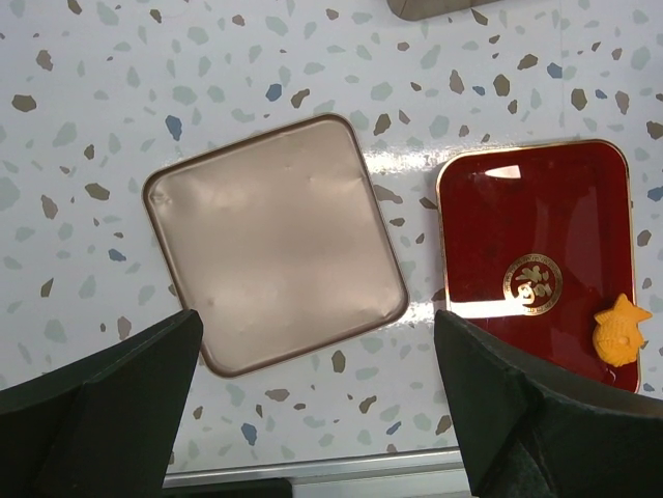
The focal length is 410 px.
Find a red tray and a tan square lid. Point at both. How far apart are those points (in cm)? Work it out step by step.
Red tray: pixel (546, 206), depth ≈ 35.6 cm
Tan square lid: pixel (267, 223), depth ≈ 34.4 cm
Offset across the image ≈ 24.5 cm
Depth offset = 35.6 − 34.4 = 1.2 cm
Distance = √(offset across the image² + depth offset²) = √(24.5² + 1.2²) = 24.5 cm
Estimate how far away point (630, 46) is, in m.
0.352
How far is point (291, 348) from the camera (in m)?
0.353
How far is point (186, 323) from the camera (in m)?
0.134
